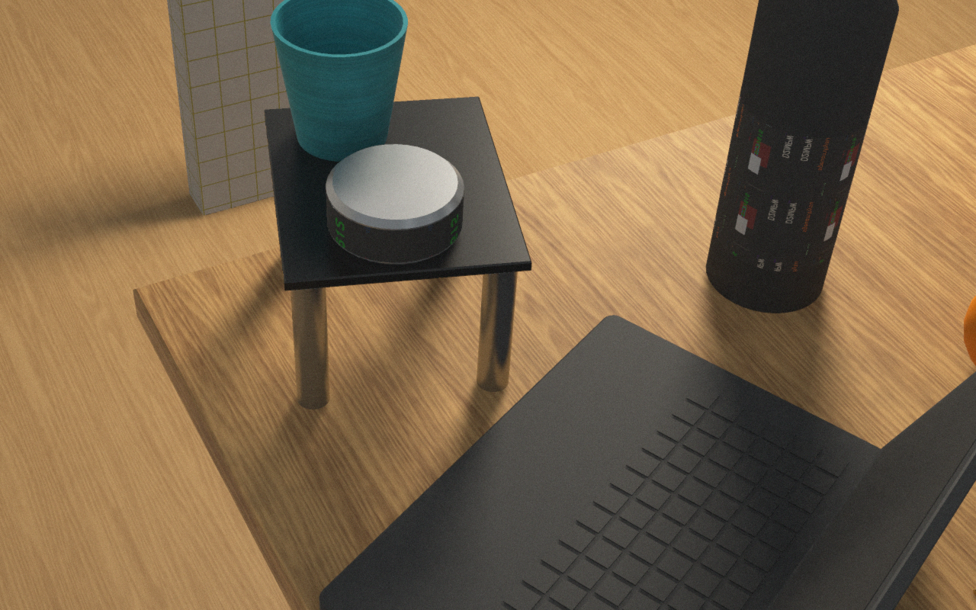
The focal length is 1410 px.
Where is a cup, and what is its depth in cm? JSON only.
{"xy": [339, 85], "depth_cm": 88.2}
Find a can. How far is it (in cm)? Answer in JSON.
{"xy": [394, 203], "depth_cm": 84.5}
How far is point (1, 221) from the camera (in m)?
2.28
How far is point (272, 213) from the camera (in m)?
2.33
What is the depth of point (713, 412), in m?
0.93
